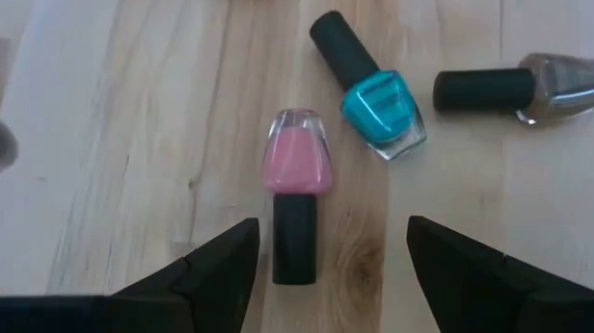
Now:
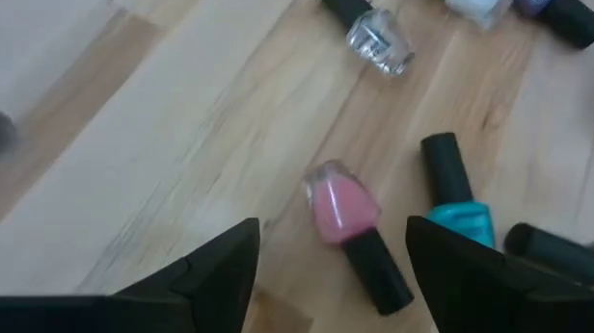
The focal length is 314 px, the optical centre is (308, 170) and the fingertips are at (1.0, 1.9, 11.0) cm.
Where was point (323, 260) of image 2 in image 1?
[258, 196]
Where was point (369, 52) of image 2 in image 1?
out of view
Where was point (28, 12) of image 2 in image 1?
out of view
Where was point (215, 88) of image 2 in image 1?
[91, 74]
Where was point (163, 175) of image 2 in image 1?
[77, 180]
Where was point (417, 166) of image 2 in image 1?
[320, 64]
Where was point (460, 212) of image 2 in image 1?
[369, 86]
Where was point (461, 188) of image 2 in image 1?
[363, 62]
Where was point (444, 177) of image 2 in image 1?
[341, 60]
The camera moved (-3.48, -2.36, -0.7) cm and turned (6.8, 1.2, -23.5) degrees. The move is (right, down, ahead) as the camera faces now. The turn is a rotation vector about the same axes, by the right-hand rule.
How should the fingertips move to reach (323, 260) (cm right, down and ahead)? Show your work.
Same point in image 1: (258, 196)
Lens distortion: small
Without the rotation = (258, 196) rotated by (-6.8, -1.2, 23.5) degrees = (237, 209)
Disparity in x = 237 - 323 = -86 px
Pixels from centre = 237 - 308 = -71 px
Depth = (focal length * move right - pixels from centre * move ahead) / disparity = (314 * (-3.48) - (-71) * (-0.7)) / (-86) = (-1092.72 - 49.7) / (-86) = -1142.42 / (-86) = 13.3 cm
Right of the camera = (x - centre x) * depth / focal length = (323 - 308) * 13.3 / 314 = 0.6 cm
Down from the camera = (y - centre y) * depth / focal length = (260 - 170) * 13.3 / 314 = 3.8 cm
Offset = (right, down, depth) - fingertips = (0.6, 3.8, 13.3) - (1.0, 1.9, 11.0) = (-0.4, 1.9, 2.3) cm
Between the fingers? no
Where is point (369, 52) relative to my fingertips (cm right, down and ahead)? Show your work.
Same point in image 1: out of view, so can't triangulate
Depth by eye: about 15.8 cm
Right of the camera = (x - centre x) * depth / focal length = (369 - 308) * 15.8 / 314 = 3.1 cm
Down from the camera = (y - centre y) * depth / focal length = (52 - 170) * 15.8 / 314 = -5.9 cm
Offset = (right, down, depth) - fingertips = (3.1, -5.9, 15.8) - (1.0, 1.9, 11.0) = (2.1, -7.8, 4.8) cm
Between the fingers? no
